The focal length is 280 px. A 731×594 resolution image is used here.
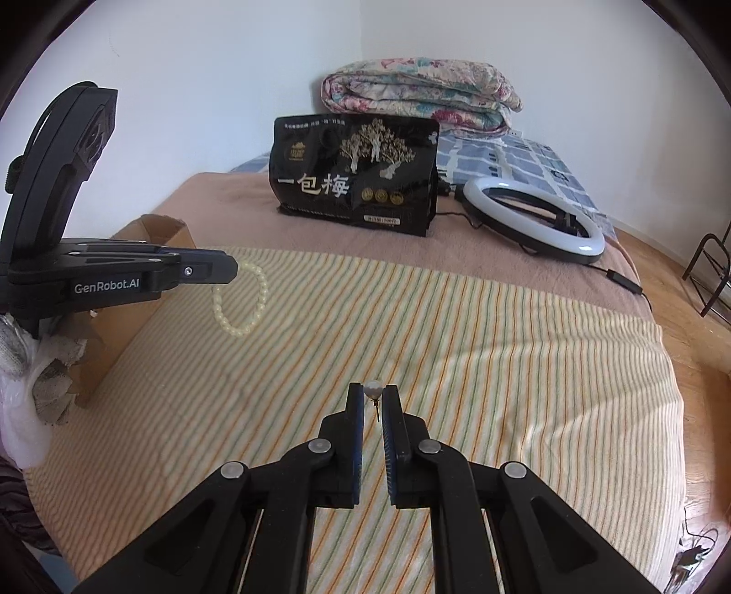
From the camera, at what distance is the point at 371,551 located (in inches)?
5.03

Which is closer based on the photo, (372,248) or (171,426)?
(171,426)

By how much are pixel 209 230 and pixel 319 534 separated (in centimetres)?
43.5

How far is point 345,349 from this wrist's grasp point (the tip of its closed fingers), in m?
0.10

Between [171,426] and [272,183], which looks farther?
[272,183]

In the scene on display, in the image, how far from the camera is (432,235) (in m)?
0.35

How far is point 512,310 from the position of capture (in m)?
0.25

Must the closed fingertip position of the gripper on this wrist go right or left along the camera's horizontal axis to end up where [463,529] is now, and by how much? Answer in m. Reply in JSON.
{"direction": "right", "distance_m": 0.018}

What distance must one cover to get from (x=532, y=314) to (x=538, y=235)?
0.12 meters

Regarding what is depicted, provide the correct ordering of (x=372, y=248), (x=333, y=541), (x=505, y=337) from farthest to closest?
(x=372, y=248)
(x=505, y=337)
(x=333, y=541)

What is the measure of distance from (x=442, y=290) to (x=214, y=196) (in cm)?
49.9

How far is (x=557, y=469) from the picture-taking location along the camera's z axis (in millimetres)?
147

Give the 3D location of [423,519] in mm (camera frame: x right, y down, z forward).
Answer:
(35, 126, 140)

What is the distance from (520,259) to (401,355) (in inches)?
8.41

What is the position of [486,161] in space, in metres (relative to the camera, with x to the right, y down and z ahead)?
(0.331, -0.434, 0.645)

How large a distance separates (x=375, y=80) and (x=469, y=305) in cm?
100.4

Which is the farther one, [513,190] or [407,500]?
[513,190]

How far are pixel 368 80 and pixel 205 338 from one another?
1.06 m

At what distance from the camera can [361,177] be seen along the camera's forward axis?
1.062 feet

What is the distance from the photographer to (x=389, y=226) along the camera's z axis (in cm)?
34.8

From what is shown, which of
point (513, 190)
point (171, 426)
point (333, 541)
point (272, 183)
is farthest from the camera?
point (513, 190)

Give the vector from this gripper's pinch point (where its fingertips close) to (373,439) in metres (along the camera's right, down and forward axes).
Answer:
(0.002, 0.046, 0.049)

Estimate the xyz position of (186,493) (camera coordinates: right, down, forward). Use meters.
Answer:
(-0.134, 0.130, 0.144)

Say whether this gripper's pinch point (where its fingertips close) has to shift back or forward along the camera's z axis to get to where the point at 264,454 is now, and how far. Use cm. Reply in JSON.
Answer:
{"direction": "forward", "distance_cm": 4.2}

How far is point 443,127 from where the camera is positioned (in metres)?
0.84

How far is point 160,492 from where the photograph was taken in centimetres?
14.0

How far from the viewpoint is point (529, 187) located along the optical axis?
44.5 centimetres
